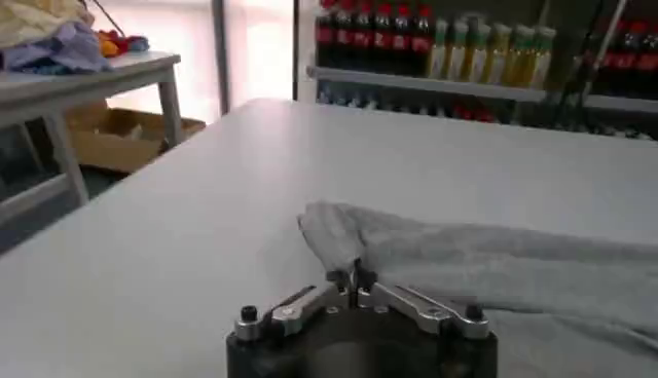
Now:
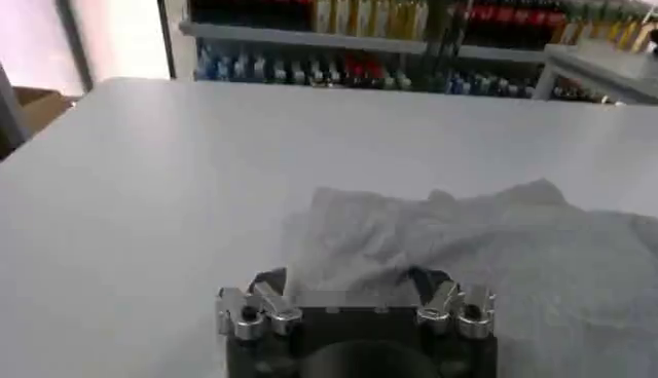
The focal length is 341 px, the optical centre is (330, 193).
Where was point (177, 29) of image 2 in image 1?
[304, 72]
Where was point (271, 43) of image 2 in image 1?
[384, 88]
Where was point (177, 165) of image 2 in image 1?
[299, 160]
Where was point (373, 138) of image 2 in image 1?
[480, 159]
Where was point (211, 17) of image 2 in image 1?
[332, 63]
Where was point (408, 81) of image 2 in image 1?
hidden
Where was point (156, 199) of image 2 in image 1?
[281, 180]
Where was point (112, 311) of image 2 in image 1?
[242, 246]
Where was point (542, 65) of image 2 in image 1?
out of view
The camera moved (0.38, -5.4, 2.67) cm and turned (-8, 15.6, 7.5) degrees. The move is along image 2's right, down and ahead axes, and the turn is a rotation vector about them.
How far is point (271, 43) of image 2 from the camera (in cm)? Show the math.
In image 1: (384, 88)
Lens distortion: small
Corrected for the turn = (384, 88) rotated by (8, -15.6, -7.5) degrees = (273, 33)
Shift in y = 33 - 43 = -10 px
Pixels from centre = 33 - 193 = -160 px
Depth = (focal length × move down - pixels from centre × move ahead) / shift = (341 × (-5.4) - (-160) × 2.67) / (-10) = (-1841.4 - (-427.2)) / (-10) = -1414.2 / (-10) = 141.4 cm
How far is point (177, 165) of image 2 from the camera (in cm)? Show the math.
In image 1: (299, 160)
Lens distortion: small
Corrected for the turn = (299, 160) rotated by (8, -15.6, -7.5) degrees = (191, 118)
Shift in y = 118 - 165 = -47 px
Pixels from centre = 118 - 193 = -75 px
Depth = (focal length × move down - pixels from centre × move ahead) / shift = (341 × (-5.4) - (-75) × 2.67) / (-47) = (-1841.4 - (-200.25)) / (-47) = -1641.15 / (-47) = 34.9 cm
